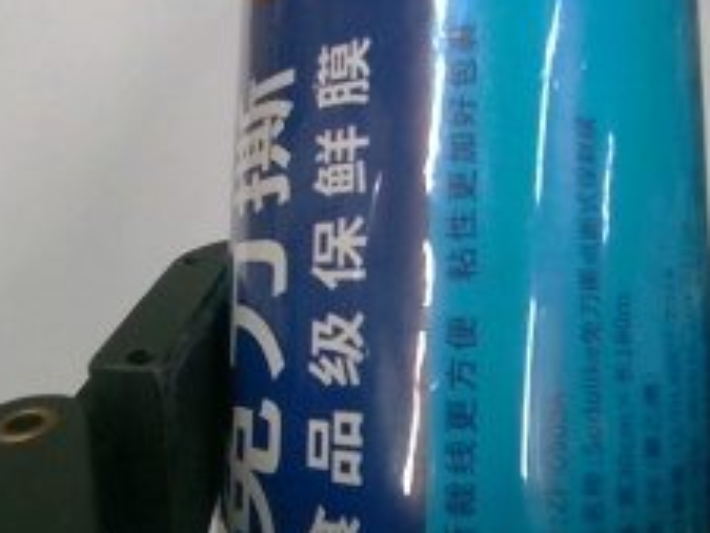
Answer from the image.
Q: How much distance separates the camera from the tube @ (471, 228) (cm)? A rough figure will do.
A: 6 centimeters.
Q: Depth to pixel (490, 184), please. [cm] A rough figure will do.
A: 6 centimeters.
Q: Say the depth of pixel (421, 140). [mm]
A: 66 millimeters.
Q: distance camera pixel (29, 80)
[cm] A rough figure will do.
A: 33 centimeters.
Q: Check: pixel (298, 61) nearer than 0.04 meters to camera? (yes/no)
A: No.
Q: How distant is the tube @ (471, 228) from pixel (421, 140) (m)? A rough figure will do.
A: 0.01 meters.
